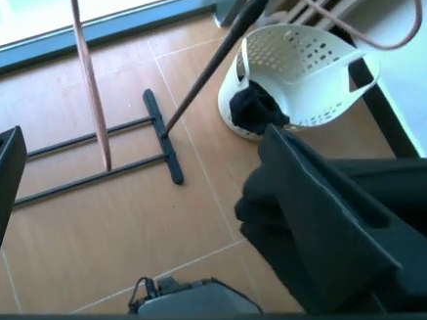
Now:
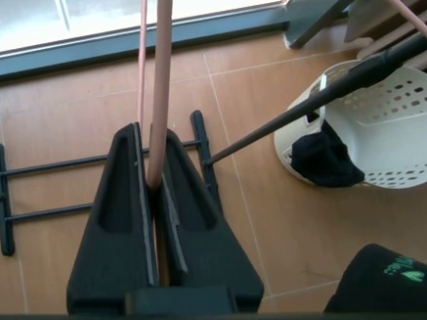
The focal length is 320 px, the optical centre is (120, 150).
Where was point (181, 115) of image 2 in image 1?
[134, 96]
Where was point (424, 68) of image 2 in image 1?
[328, 29]
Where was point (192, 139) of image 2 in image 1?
[147, 115]
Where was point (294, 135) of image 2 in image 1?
[230, 95]
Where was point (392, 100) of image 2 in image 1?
[306, 58]
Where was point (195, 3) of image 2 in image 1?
out of view
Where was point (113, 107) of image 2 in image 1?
[72, 96]
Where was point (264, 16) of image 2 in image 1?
[196, 0]
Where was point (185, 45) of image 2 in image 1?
[129, 33]
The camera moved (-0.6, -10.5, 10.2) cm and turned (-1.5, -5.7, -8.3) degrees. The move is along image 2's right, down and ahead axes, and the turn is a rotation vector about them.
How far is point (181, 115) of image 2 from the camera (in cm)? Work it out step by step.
Match in image 1: (134, 96)
Lens distortion: small
Without the rotation = (134, 96) rotated by (1.5, 5.7, 8.3) degrees = (175, 92)
Shift in y = 92 - 115 = -23 px
Pixels from centre = 92 - 150 = -58 px
Depth = (focal length × move down - pixels from centre × move ahead) / shift = (320 × (-10.5) - (-58) × 10.2) / (-23) = (-3360 - (-591.6)) / (-23) = -2768.4 / (-23) = 120.4 cm
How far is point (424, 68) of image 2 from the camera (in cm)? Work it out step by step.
Match in image 1: (328, 29)
Lens distortion: too large to triangulate
Depth by eye ≈ 107.1 cm
